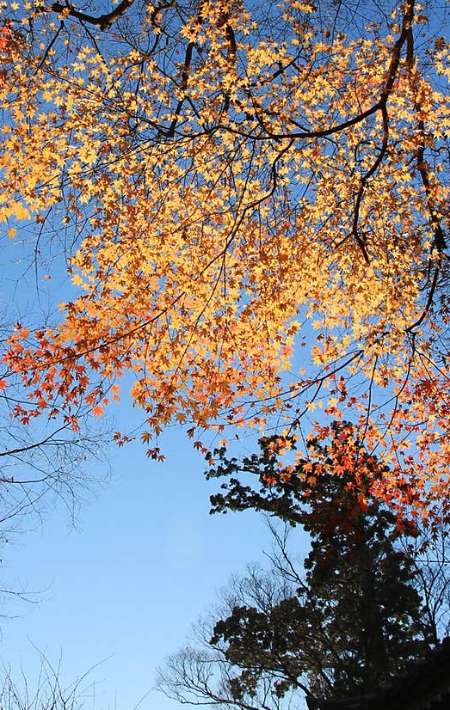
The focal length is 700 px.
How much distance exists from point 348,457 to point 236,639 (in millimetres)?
14191

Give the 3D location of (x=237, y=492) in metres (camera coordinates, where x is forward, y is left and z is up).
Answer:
(19.96, -0.31, -3.71)

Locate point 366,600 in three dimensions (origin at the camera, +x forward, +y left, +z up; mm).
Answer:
(19506, -3646, -6332)

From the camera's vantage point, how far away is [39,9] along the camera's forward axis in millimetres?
8111

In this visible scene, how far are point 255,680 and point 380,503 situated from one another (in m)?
6.81

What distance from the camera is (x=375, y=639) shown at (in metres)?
19.1

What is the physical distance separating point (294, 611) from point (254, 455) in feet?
15.3

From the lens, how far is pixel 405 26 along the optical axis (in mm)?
7915

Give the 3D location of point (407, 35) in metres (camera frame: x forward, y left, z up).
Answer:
(8.08, -2.19, 3.84)

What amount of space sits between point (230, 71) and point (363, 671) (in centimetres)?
1576

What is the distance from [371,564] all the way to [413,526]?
2185 mm

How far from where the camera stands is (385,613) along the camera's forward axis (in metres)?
19.5

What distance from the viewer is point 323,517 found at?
1809 cm

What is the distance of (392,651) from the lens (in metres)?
19.2

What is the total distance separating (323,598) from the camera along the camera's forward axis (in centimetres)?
2040

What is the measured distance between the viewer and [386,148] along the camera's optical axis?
792 cm

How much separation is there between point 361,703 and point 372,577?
12608 mm

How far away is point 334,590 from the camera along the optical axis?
2020 centimetres
